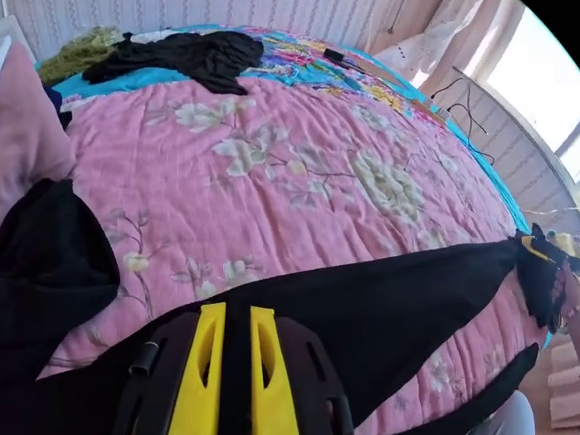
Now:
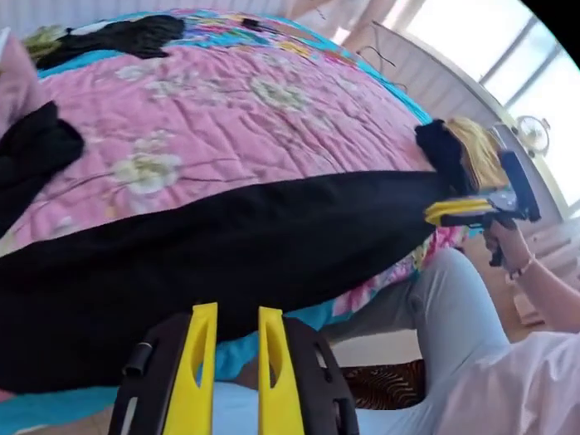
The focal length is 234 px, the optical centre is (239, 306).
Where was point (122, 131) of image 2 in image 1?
[179, 249]
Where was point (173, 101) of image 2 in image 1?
[256, 189]
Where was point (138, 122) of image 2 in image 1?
[205, 232]
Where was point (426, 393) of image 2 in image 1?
out of view
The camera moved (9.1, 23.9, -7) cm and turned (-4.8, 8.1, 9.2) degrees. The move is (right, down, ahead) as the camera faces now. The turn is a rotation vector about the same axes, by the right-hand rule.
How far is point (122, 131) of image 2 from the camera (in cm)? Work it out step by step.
Same point in image 1: (179, 249)
Lens distortion: too large to triangulate
Depth by eye ≈ 31.7 cm
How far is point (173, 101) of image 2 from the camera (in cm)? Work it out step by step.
Same point in image 1: (256, 189)
Lens distortion: too large to triangulate
Depth by eye ≈ 37.4 cm
